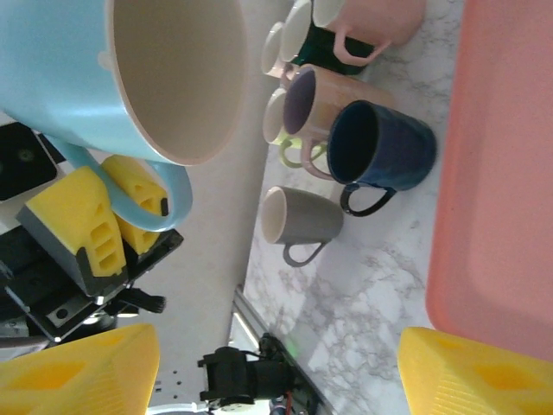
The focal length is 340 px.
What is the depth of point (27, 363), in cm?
6.8
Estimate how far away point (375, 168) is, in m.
0.330
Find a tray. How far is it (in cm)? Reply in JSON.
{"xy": [490, 278], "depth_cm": 29.2}
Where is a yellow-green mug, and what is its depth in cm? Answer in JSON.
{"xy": [275, 134], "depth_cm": 51.5}
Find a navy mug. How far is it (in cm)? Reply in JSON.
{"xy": [381, 147], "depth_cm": 32.1}
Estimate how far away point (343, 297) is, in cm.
47.5
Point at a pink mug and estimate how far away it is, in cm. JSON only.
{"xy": [381, 23], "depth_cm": 38.1}
